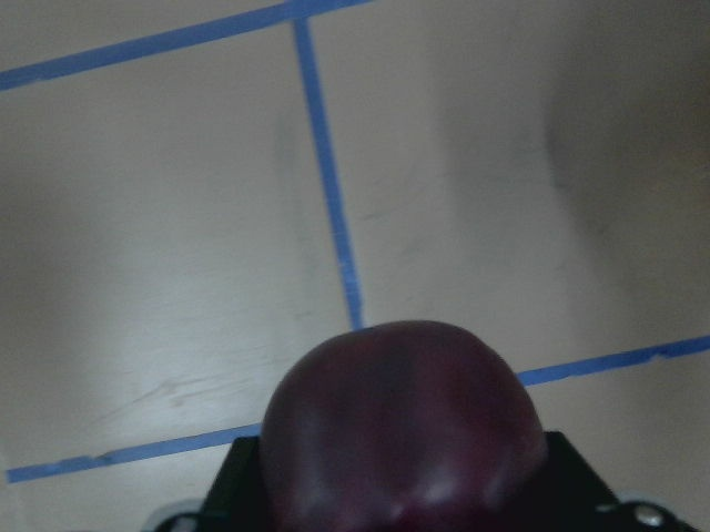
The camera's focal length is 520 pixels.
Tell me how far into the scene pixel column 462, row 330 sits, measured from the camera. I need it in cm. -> Maybe 13.5 cm.
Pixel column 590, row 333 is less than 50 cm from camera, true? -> Yes
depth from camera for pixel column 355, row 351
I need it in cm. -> About 12.5 cm.
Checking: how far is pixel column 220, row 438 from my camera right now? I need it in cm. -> Pixel column 220, row 438 sits about 33.2 cm away.
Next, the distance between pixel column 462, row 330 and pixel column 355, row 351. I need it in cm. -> It comes to 3.0 cm.
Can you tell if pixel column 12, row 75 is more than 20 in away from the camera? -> No
